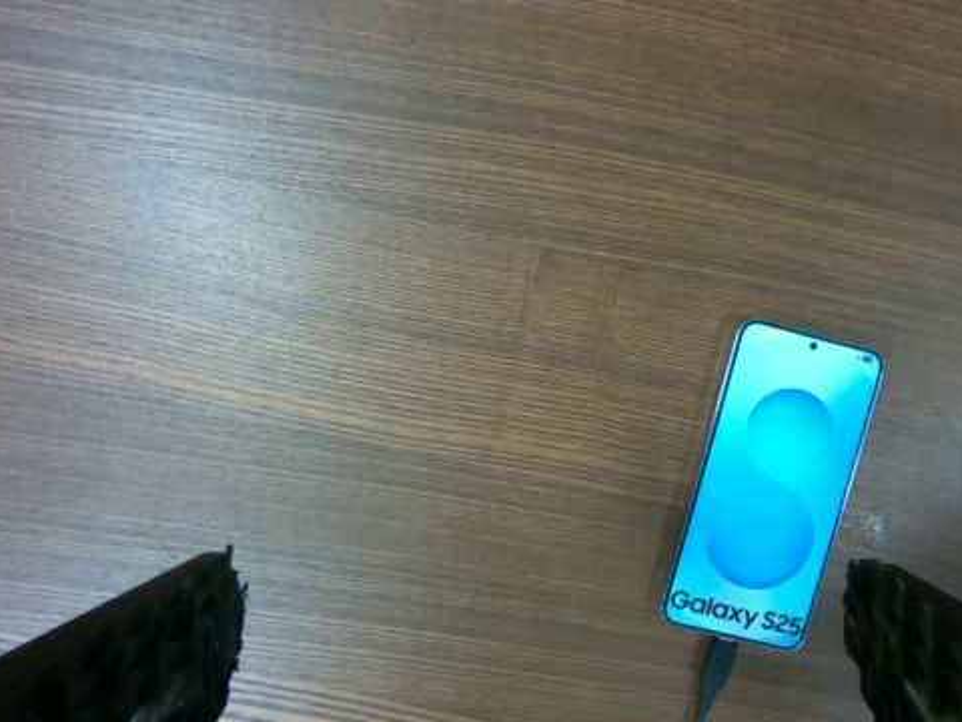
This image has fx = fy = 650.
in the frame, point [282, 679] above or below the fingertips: below
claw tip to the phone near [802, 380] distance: 23.3 centimeters
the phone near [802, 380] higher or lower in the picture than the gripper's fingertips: higher
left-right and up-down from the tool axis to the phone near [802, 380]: right by 11.3 centimeters, then down by 6.5 centimeters
